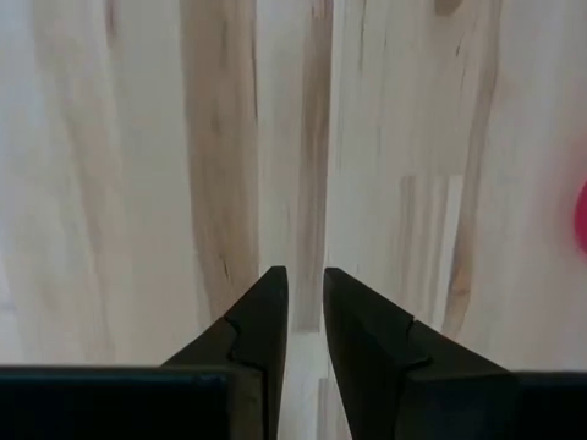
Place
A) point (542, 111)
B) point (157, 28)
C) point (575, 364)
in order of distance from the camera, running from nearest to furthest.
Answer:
1. point (157, 28)
2. point (542, 111)
3. point (575, 364)

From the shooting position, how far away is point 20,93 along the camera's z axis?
233 millimetres

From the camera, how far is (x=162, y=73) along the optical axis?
0.234 meters

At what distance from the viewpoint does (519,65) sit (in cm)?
24.1

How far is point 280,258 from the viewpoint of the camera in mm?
270

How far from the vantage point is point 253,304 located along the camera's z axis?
80 millimetres

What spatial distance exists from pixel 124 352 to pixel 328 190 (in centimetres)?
19.1

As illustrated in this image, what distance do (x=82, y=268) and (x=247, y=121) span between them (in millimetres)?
153

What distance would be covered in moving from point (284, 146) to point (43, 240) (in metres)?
0.176

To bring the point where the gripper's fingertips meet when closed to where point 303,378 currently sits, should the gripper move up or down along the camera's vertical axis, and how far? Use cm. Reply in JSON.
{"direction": "down", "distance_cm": 9.9}

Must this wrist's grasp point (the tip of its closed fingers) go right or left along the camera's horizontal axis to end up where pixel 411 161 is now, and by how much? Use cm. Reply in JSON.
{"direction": "right", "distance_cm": 7.0}

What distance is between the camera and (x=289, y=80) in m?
0.239

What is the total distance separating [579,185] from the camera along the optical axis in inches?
10.33

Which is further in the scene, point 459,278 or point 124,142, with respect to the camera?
point 459,278

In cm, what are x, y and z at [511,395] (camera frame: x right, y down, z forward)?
(2.0, 1.6, 3.8)

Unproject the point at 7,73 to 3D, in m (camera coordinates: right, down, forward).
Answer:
(-0.173, -0.089, 0.230)

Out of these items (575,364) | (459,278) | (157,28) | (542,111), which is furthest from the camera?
(575,364)

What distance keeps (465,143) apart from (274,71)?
126mm

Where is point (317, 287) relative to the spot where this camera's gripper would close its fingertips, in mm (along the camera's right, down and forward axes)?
(12, 27, 167)

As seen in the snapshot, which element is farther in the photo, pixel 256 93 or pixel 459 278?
pixel 459 278

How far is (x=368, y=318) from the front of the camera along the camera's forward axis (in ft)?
0.249

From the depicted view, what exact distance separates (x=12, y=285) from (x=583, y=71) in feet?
1.300

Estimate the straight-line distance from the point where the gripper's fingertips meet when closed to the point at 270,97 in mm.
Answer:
163

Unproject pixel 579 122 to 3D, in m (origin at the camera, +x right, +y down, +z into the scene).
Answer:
(0.175, -0.060, 0.252)

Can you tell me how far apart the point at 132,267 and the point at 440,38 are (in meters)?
0.243

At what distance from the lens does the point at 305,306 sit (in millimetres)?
280

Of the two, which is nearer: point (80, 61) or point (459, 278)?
point (80, 61)
